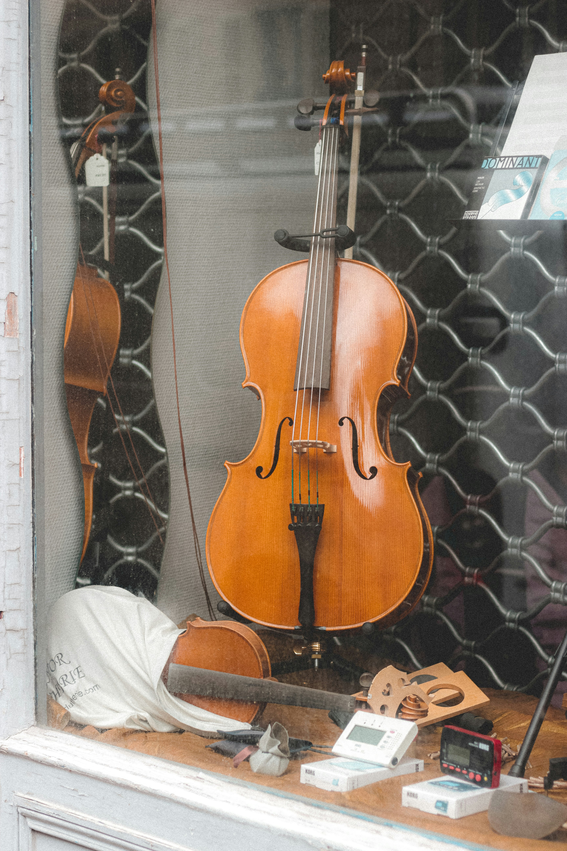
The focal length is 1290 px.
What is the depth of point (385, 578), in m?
2.56
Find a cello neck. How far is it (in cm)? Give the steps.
Location: (319, 276)
Opposite edges: (311, 385), (331, 125)
Span in the image = sqrt((331 - 311)**2 + (385 - 125)**2) = 261 px
True span ~ 55.0 cm
Depth = focal length * true span / span in the image = 1290 * 55.0 / 261 = 271.8 cm
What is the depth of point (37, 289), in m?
2.78
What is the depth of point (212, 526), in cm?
272.9
